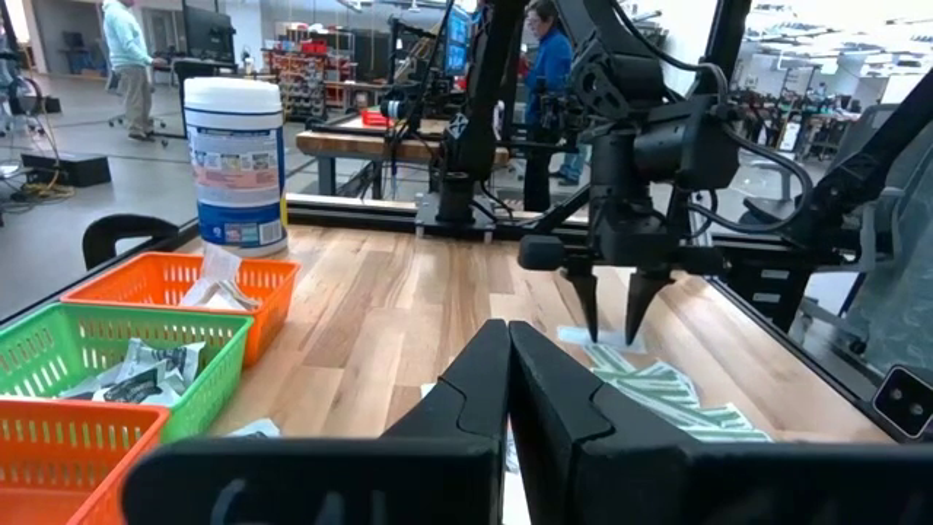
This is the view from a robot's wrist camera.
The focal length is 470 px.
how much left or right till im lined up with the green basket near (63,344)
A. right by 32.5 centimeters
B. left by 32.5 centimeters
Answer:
B
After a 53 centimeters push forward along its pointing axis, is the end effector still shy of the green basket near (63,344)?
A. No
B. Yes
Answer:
A
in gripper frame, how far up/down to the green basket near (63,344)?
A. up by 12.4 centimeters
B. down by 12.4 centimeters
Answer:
B
